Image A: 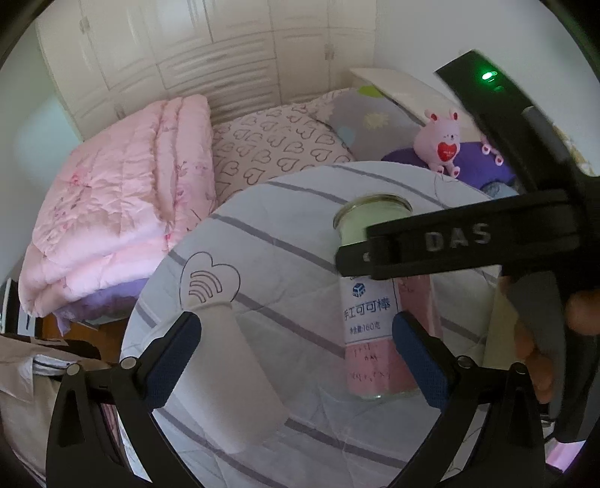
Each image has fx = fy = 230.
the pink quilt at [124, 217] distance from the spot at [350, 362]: 639 millimeters.
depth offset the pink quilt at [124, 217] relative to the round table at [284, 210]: 270 millimeters.
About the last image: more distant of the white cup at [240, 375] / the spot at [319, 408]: The spot at [319, 408].
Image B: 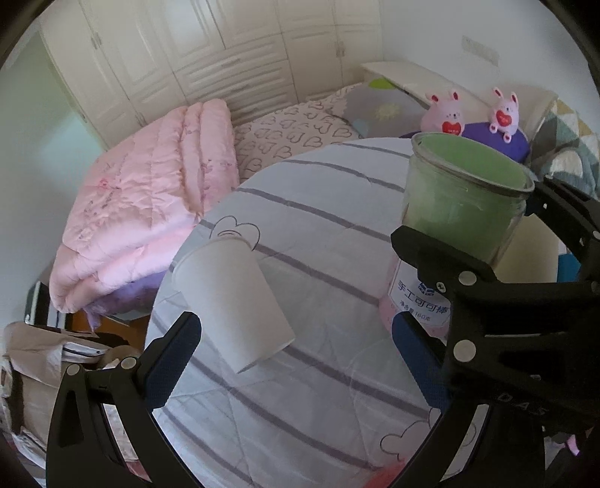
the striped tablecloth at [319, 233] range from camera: 223 millimeters.
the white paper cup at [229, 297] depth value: 146 millimeters.
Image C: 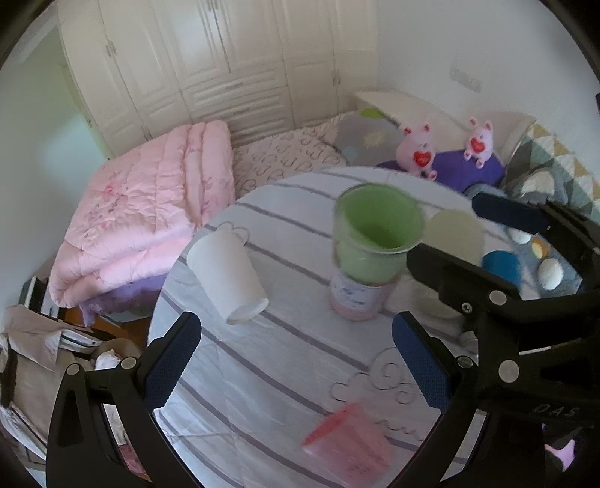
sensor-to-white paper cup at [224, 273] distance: 225 millimeters.
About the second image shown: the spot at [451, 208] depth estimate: 77 millimeters.
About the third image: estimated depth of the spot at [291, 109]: 1638 millimeters.
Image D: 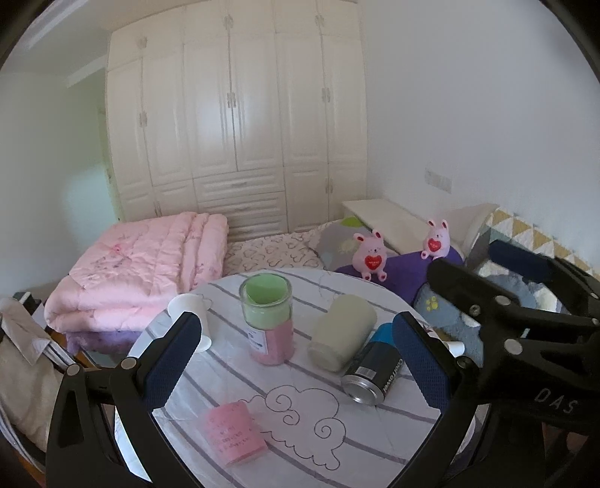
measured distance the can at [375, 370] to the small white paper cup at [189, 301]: 308 millimeters.
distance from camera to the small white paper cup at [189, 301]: 359 millimeters.
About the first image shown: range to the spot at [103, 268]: 508 millimeters.
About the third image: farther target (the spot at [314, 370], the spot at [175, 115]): The spot at [175, 115].
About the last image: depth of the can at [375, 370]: 238 millimeters.
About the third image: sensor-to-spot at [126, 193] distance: 791 millimeters.
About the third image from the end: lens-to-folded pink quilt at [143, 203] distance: 617 millimeters.
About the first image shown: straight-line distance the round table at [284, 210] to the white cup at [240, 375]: 161 millimeters.
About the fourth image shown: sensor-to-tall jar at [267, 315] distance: 271 millimeters.
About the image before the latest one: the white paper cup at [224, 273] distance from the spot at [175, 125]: 1807 millimeters.
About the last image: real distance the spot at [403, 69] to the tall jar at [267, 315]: 1785 millimeters.
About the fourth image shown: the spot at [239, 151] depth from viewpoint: 1782 millimeters.
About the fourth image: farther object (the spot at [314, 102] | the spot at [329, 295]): The spot at [314, 102].
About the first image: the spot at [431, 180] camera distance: 243 millimeters.
